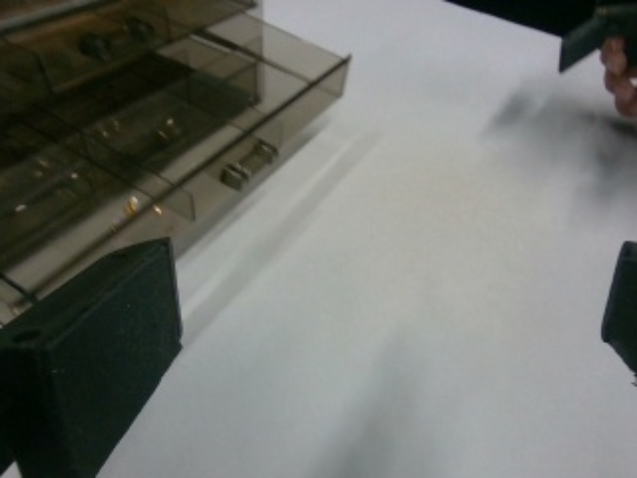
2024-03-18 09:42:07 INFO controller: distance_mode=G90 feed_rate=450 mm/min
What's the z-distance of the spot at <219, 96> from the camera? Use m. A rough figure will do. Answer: 0.29
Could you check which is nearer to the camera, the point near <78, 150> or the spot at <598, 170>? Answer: point near <78, 150>
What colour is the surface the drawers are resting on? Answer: White
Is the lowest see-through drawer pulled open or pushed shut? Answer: The lowest drawer is pulled open.
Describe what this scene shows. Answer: A smoky, see-through set of drawers sits on a white surface at the upper left, with a drawer pulled out. Dark gripper fingers show at the left and right edges. Part of a hand holding something dark is visible at the top right.
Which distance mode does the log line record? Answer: The log line records the distance mode as G90.
